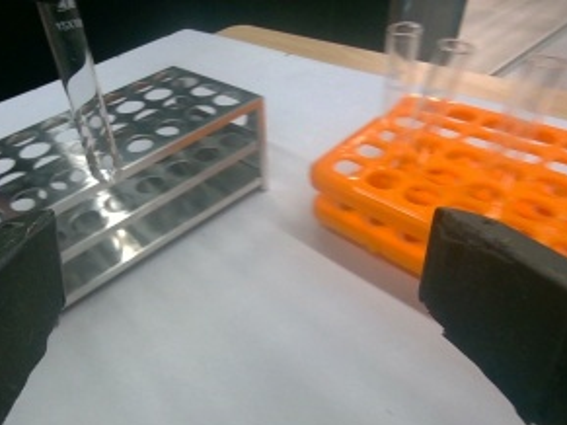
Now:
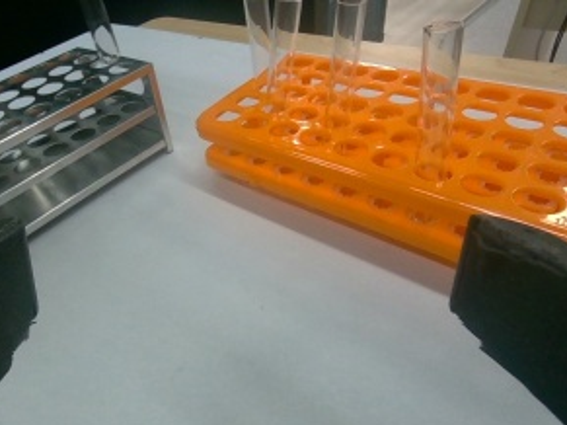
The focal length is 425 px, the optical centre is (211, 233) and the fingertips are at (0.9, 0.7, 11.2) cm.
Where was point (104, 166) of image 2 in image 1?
[196, 205]
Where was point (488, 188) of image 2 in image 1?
out of view
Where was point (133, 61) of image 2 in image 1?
[239, 91]
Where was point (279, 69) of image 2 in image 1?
[402, 112]
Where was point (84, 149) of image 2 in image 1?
[181, 187]
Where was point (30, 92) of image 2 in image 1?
[126, 118]
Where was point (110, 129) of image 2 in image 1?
[209, 166]
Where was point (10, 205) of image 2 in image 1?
[99, 246]
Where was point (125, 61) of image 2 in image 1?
[230, 90]
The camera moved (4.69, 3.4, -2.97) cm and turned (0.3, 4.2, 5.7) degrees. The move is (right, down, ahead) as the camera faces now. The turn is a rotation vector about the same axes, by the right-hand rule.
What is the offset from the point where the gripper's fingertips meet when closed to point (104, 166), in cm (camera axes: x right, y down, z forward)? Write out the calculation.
Same point in image 1: (196, 205)
Lens distortion: small
With the camera's turn undone = (196, 205) rotated by (-0.3, -4.2, -5.7) degrees = (162, 210)
Parallax in x = 162 - 104 = 58 px
Pixels from centre = 162 - 211 = -49 px
Depth = (focal length * move right - pixels from centre * move ahead) / parallax = (425 * 4.69 - (-49) * (-2.97)) / 58 = (1993.25 - 145.53) / 58 = 1847.72 / 58 = 31.9 cm
Right of the camera = (x - centre x) * depth / focal length = (104 - 211) * 31.9 / 425 = -8.0 cm
Down from the camera = (y - centre y) * depth / focal length = (166 - 233) * 31.9 / 425 = -5.0 cm
From the fingertips = (right, down, depth) - fingertips = (-8.0, -5.0, 31.9) - (0.9, 0.7, 11.2) = (-8.9, -5.7, 20.7) cm
If I closed now, would that point be between the fingertips? no
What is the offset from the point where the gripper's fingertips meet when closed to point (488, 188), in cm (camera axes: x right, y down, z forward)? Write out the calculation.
Same point in image 1: out of view, so can't triangulate
Depth by eye: about 20.2 cm
Right of the camera = (x - centre x) * depth / focal length = (488 - 211) * 20.2 / 425 = 13.2 cm
Down from the camera = (y - centre y) * depth / focal length = (188 - 233) * 20.2 / 425 = -2.1 cm
From the fingertips = (right, down, depth) - fingertips = (13.2, -2.1, 20.2) - (0.9, 0.7, 11.2) = (12.3, -2.8, 9.0) cm
If I closed now, would that point be between the fingertips? no
